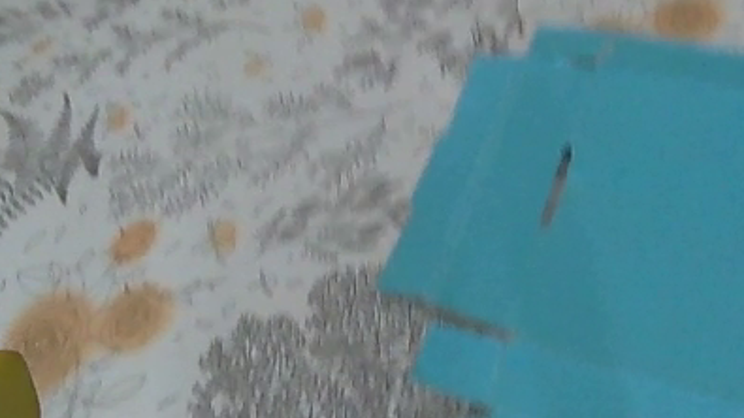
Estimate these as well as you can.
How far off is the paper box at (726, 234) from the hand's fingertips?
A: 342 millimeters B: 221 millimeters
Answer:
B
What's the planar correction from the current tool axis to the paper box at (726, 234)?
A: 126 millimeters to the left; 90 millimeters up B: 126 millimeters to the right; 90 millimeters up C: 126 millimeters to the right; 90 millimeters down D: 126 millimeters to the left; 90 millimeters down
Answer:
C
